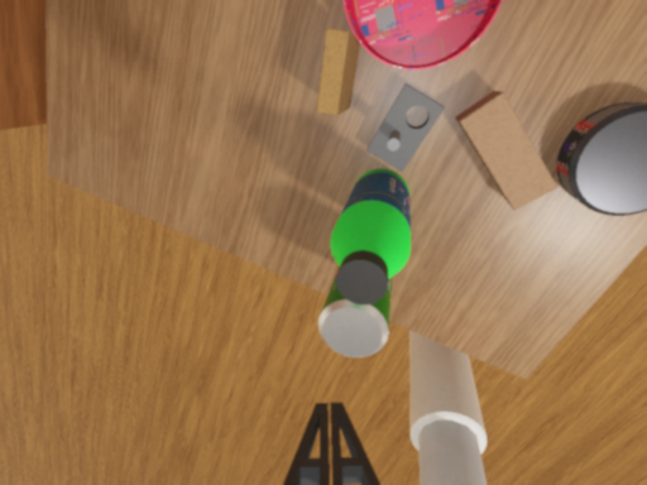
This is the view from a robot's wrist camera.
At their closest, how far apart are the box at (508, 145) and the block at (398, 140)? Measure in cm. 1.4 centimeters
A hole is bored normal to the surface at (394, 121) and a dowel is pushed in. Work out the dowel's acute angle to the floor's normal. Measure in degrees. 0°
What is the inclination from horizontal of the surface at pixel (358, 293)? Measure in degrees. 0°
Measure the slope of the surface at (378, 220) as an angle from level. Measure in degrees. 66°
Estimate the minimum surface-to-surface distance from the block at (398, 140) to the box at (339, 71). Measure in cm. 3.2 centimeters
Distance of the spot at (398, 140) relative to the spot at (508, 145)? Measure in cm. 9.2 centimeters
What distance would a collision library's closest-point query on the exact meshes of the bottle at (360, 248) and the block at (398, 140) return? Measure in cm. 0.7 centimeters
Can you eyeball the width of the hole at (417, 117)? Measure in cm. 1.9 centimeters
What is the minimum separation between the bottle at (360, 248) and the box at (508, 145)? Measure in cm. 6.5 centimeters
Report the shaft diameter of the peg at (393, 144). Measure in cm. 0.9 centimeters
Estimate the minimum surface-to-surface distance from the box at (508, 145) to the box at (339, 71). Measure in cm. 9.2 centimeters
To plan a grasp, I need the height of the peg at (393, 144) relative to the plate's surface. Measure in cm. 4.7 centimeters
